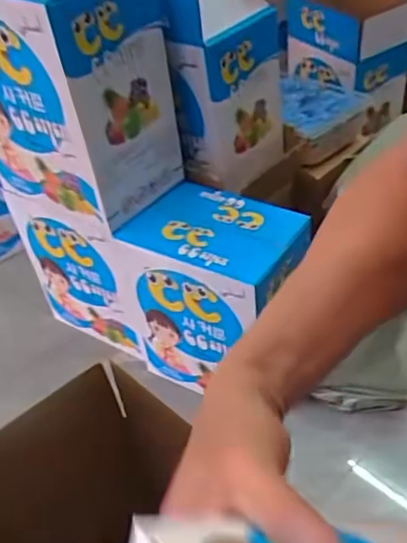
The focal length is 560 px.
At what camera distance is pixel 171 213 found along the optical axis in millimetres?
1079

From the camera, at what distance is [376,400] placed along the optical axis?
3.594ft

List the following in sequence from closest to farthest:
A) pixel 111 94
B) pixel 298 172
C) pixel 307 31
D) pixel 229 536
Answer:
pixel 229 536 < pixel 111 94 < pixel 298 172 < pixel 307 31

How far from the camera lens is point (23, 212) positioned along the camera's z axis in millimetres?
1245

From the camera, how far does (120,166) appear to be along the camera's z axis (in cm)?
105.0

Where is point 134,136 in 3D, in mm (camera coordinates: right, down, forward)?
(-113, -226, 1040)

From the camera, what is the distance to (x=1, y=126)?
1.094 m

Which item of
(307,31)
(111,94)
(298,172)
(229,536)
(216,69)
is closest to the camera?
(229,536)

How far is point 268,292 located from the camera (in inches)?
37.69

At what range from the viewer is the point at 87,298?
1.291 m

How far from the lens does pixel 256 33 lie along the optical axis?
3.655 ft

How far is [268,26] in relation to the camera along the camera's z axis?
3.761ft

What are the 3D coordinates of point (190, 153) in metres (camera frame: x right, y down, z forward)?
(-0.021, -0.233, 1.199)

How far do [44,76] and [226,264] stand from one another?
390mm

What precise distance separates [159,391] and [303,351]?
1.001m

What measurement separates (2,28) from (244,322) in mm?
573

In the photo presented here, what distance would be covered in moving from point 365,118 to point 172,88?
3.035 ft

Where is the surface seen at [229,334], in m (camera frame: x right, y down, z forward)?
(0.049, 0.118, 1.040)

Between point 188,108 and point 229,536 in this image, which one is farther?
point 188,108

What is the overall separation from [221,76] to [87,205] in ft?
1.120

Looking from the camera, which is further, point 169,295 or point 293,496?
point 169,295

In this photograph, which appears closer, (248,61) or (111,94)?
(111,94)

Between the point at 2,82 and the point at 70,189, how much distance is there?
0.614ft
